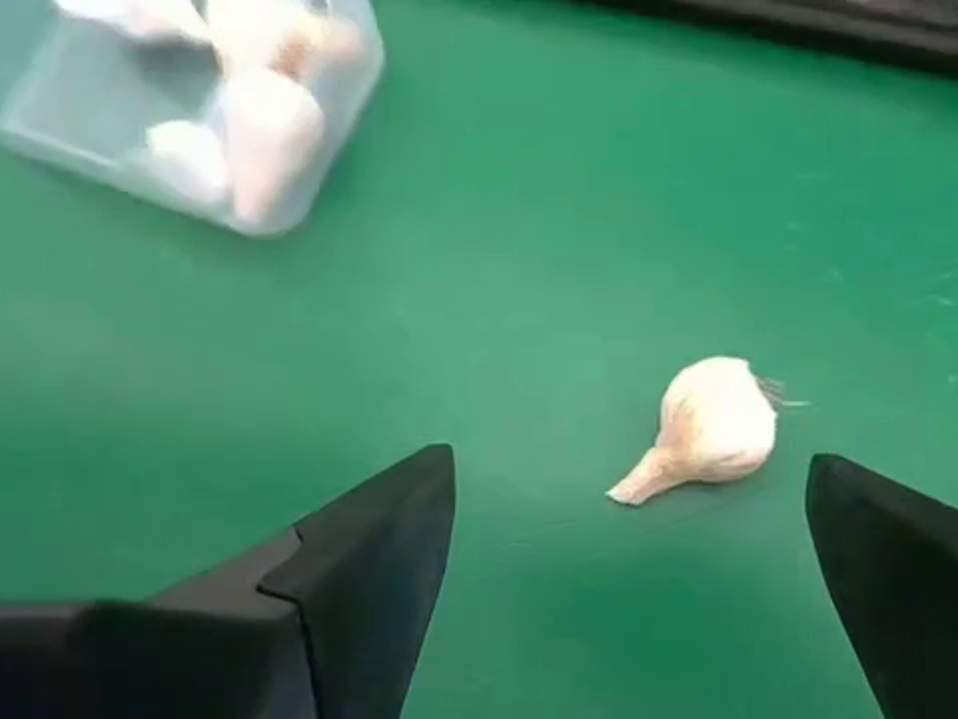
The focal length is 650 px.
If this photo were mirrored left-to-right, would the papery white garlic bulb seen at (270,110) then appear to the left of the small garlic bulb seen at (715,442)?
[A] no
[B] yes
[A] no
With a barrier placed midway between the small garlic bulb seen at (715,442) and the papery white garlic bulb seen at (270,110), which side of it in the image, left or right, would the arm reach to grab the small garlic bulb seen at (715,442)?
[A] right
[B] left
[A] right
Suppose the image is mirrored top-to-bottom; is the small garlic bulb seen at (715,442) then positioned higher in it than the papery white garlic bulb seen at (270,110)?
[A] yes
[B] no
[A] yes
